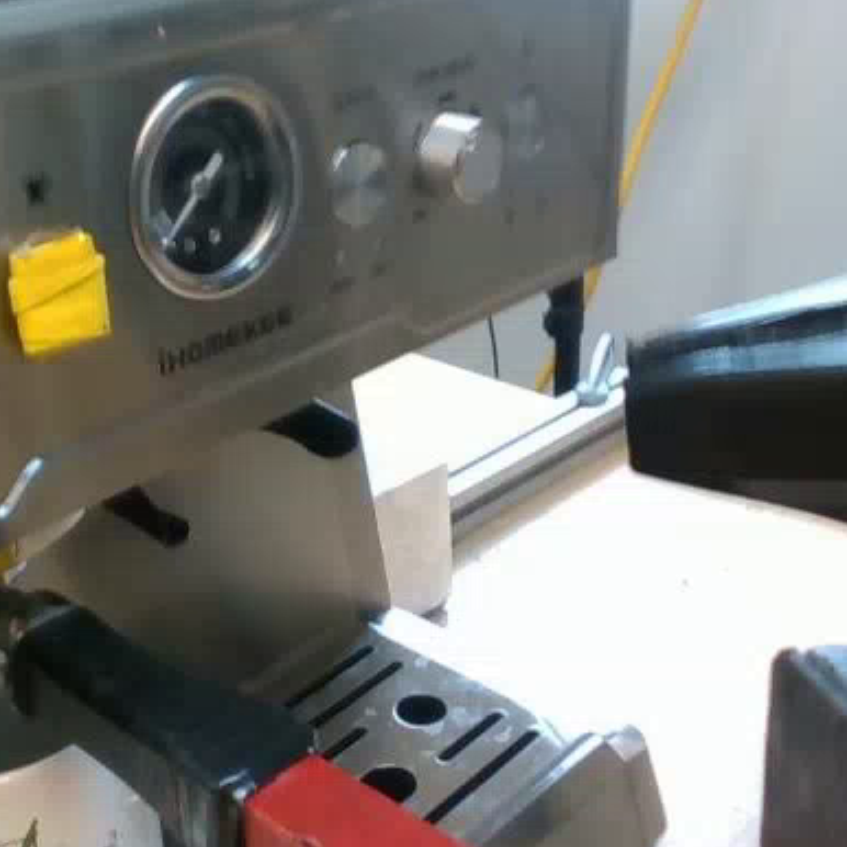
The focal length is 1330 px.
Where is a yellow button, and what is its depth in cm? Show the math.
Pixel: (58, 290)
Endpoints: (47, 238), (72, 345)
Size in pixels = √((72 − 47)² + (345 − 238)²) = 110 px
Real size ≈ 2.2 cm
Depth = focal length × real size / size in pixels = 1330 × 2.2 / 110 = 26.6 cm
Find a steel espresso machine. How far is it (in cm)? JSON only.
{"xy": [14, 235], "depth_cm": 24.9}
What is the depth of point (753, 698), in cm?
56.5
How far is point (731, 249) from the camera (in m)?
1.432
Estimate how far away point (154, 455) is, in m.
0.294
